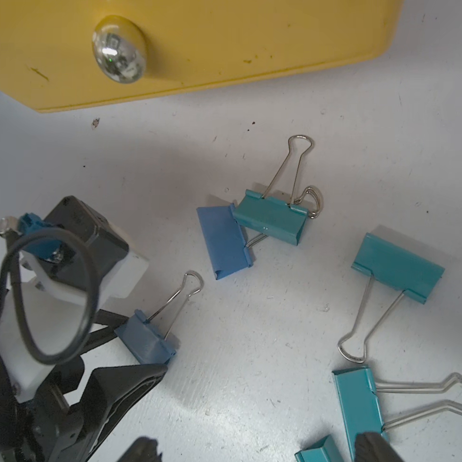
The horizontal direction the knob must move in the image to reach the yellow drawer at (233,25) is right.
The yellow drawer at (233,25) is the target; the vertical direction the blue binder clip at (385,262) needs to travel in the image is up.
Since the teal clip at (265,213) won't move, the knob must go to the right in the image to meet it.
